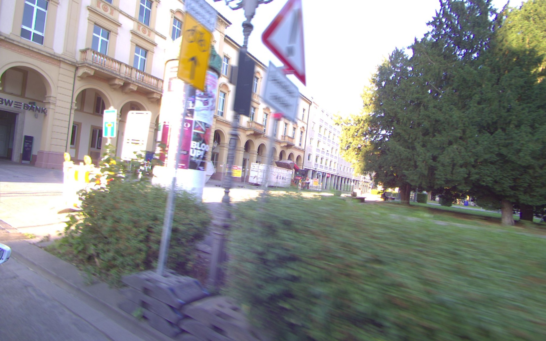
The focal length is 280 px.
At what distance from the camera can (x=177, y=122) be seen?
275 inches

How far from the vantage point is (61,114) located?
1871cm

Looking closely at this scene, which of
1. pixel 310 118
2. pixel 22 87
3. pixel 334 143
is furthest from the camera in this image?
pixel 334 143

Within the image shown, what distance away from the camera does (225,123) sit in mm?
33795

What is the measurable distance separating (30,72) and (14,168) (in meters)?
8.24

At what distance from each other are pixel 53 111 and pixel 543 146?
26888 millimetres

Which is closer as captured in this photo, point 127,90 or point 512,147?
point 512,147

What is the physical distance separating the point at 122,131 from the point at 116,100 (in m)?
5.41

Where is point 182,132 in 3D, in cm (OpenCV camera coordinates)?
(-230, -110, 702)

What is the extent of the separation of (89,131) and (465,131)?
27.5 m

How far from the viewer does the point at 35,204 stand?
281 inches

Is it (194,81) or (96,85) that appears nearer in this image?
(194,81)

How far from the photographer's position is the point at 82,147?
78.2 feet

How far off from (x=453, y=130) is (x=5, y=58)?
25253 mm

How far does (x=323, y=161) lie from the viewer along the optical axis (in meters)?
61.7

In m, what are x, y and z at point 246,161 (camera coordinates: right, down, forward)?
(-4.44, -2.51, 44.21)

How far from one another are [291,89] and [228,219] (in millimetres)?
5995

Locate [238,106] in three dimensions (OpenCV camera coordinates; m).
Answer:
(-0.38, -0.72, 2.95)

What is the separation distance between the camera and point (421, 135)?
16701 mm

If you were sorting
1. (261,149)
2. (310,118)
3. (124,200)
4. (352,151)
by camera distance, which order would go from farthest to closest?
(261,149) → (352,151) → (124,200) → (310,118)

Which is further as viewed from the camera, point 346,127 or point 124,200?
point 346,127

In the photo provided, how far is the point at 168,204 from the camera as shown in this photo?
3601mm

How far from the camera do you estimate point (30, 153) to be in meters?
20.7
